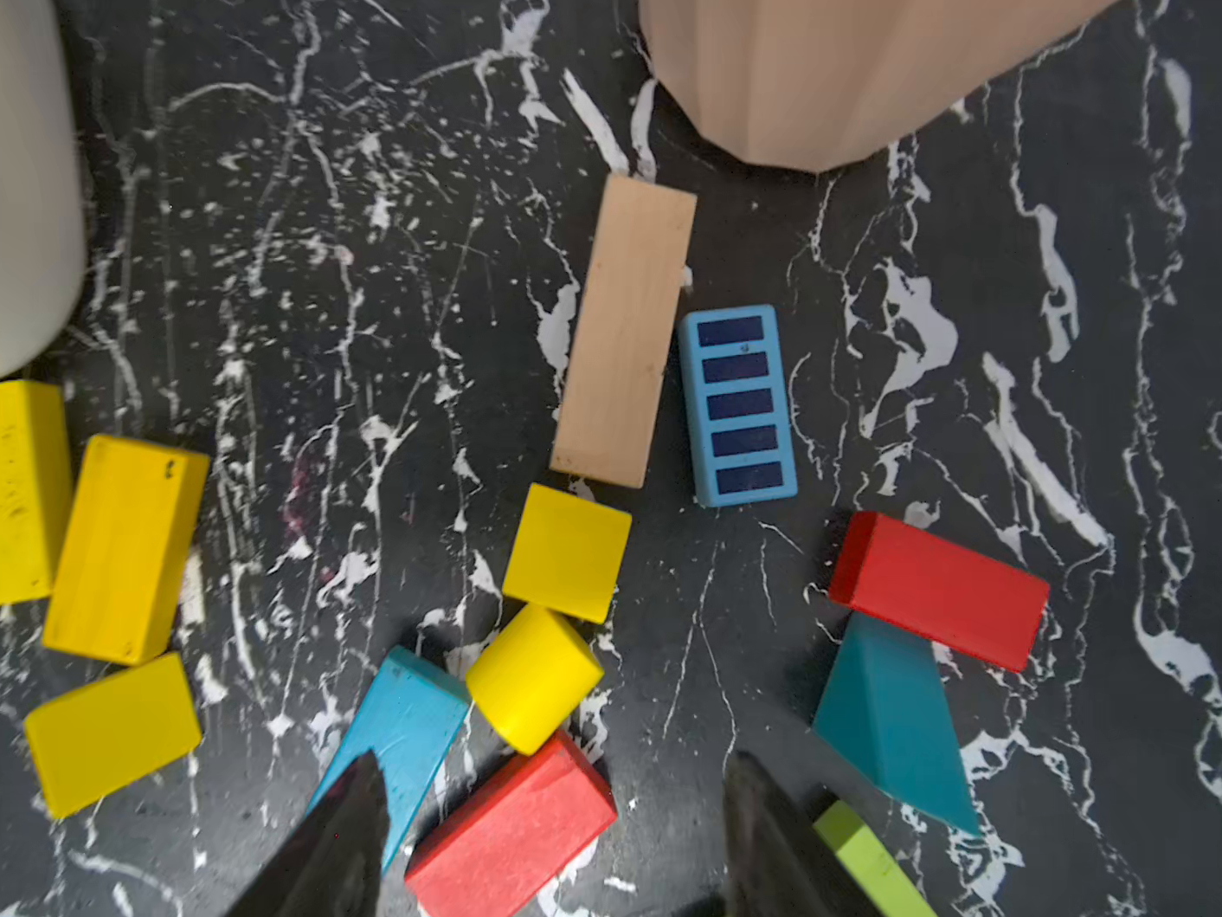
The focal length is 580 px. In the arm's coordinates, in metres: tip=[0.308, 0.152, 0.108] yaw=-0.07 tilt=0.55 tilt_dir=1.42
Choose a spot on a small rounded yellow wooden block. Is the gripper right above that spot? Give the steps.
Small rounded yellow wooden block: pixel (534, 674)
Where the gripper would land: (550, 668)
Gap right in the image ≈ -0.004 m
Gap up in the image ≈ -0.001 m
Image right, in the arm's axes = (cos(yaw), sin(yaw)) = (cos(-0.07), sin(-0.07)) = (0.998, -0.070)
Image up, in the arm's axes = (-sin(yaw), cos(yaw)) = (0.070, 0.998)
Move = gap right × image right + gap up × image up = -0.004 × (0.998, -0.070) + (-0.001) × (0.070, 0.998) = (-0.004, -0.001) m
New position = tip + move = (0.308, 0.152) + (-0.004, -0.001) = (0.304, 0.151) m
Length of the move = √((-0.004)² + (-0.001)²) = 0.004 m
Lined up (within 0.02 m)? 0.004 < 0.02, so yes
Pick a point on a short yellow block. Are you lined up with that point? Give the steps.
Short yellow block: pixel (142, 482)
Where the gripper would land: (550, 668)
Gap right in the image ≈ -0.121 m
Gap up in the image ≈ 0.048 m
Image right, in the arm's axes = (cos(yaw), sin(yaw)) = (cos(-0.07), sin(-0.07)) = (0.998, -0.070)
Image up, in the arm's axes = (-sin(yaw), cos(yaw)) = (0.070, 0.998)
Move = gap right × image right + gap up × image up = -0.121 × (0.998, -0.070) + 0.048 × (0.070, 0.998) = (-0.117, 0.056) m
New position = tip + move = (0.308, 0.152) + (-0.117, 0.056) = (0.191, 0.208) m
Length of the move = √((-0.117)² + 0.056²) = 0.130 m
Lined up (within 0.02 m)? 0.130 ≥ 0.02, so no
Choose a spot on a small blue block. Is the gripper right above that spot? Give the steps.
Small blue block: pixel (886, 720)
Where the gripper would land: (550, 668)
Gap right in the image ≈ 0.099 m
Gap up in the image ≈ -0.016 m
Image right, in the arm's axes = (cos(yaw), sin(yaw)) = (cos(-0.07), sin(-0.07)) = (0.998, -0.070)
Image up, in the arm's axes = (-sin(yaw), cos(yaw)) = (0.070, 0.998)
Move = gap right × image right + gap up × image up = 0.099 × (0.998, -0.070) + (-0.016) × (0.070, 0.998) = (0.098, -0.023) m
New position = tip + move = (0.308, 0.152) + (0.098, -0.023) = (0.406, 0.129) m
Length of the move = √(0.098² + (-0.023)²) = 0.101 m
Lined up (within 0.02 m)? 0.101 ≥ 0.02, so no
